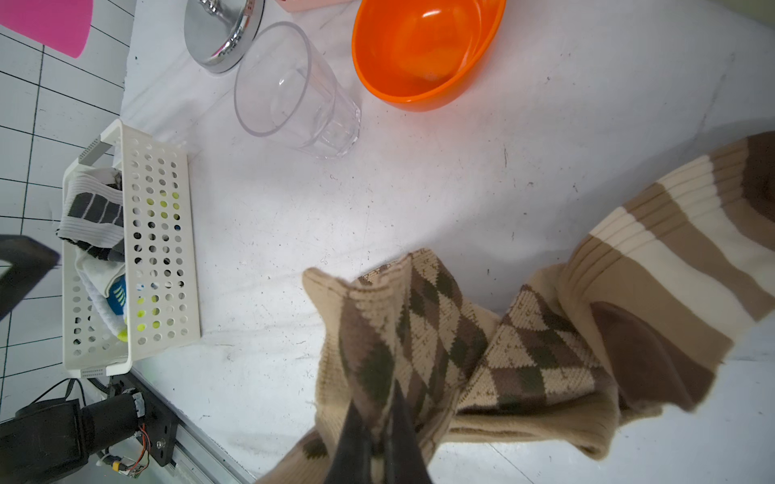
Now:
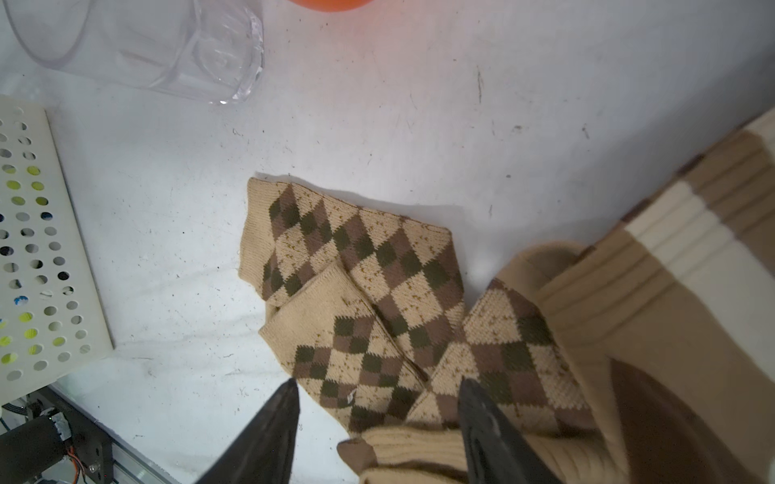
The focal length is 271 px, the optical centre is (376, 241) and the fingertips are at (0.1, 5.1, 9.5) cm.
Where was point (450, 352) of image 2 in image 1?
[502, 331]
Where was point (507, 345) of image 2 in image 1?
[540, 332]
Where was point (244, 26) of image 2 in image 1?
[350, 112]
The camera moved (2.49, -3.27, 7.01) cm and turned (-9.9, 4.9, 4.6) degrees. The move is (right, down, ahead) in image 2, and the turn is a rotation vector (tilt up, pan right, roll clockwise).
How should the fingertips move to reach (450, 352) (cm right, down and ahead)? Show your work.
Match in image 1: (502, 331)
Lens distortion: small
Without the rotation = (502, 331) rotated by (9.9, -4.9, -4.6) degrees = (475, 271)
Shift in y = 271 − 352 = -81 px
Pixels from centre = 271 − 241 = 30 px
Depth = (focal length × move down − pixels from centre × move ahead) ÷ shift = (271 × (-3.27) − 30 × 7.01) ÷ (-81) = (-886.17 − 210.3) ÷ (-81) = -1096.47 ÷ (-81) = 13.5 cm
Right of the camera ≈ 3.7 cm
Down from the camera ≈ 5.2 cm
Offset = (right, down, depth) − fingertips = (3.7, 5.2, 13.5) − (0.1, 5.1, 9.5) = (3.6, 0.1, 4.0) cm
Between the fingers? no
